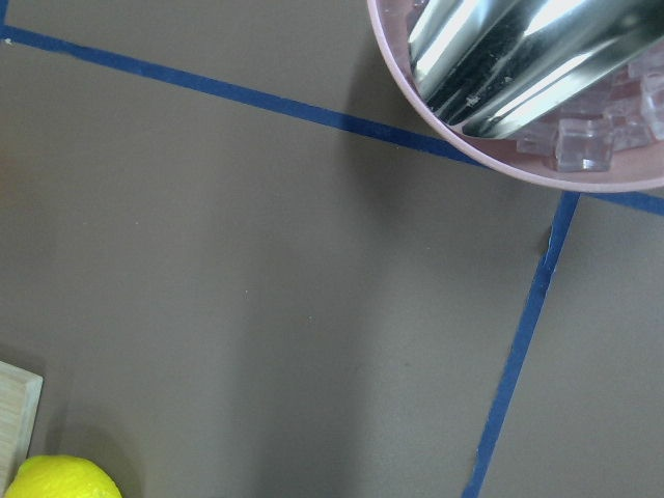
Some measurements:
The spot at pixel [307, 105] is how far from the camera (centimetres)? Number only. 31.2
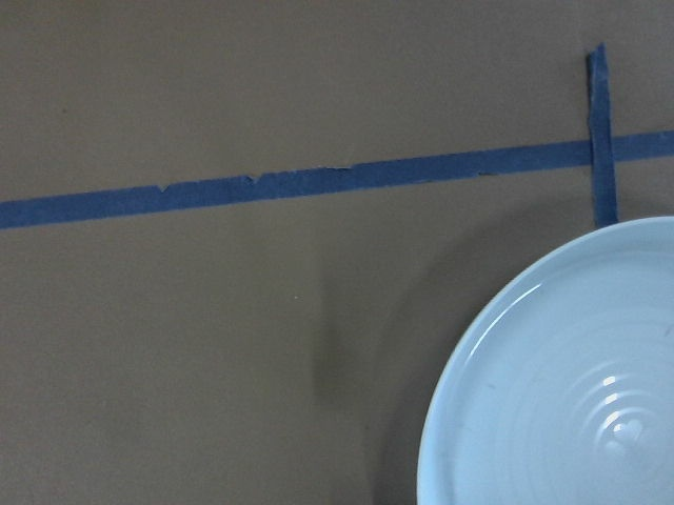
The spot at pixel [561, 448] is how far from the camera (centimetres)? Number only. 19.3
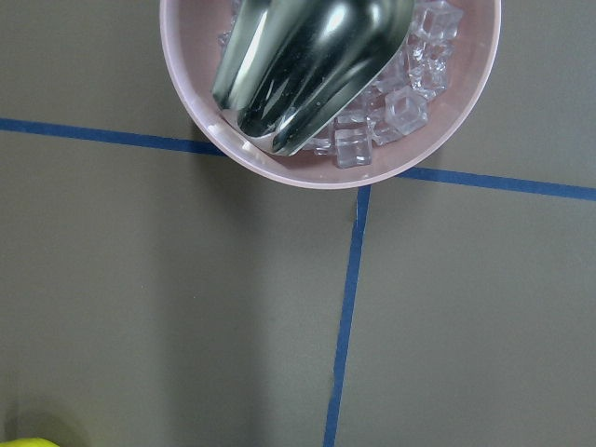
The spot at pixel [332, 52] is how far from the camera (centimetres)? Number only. 27.1
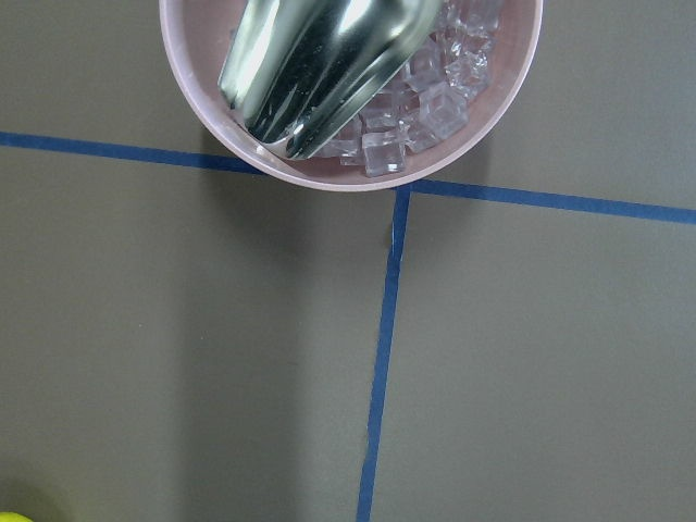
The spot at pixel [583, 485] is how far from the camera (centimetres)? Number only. 36.8
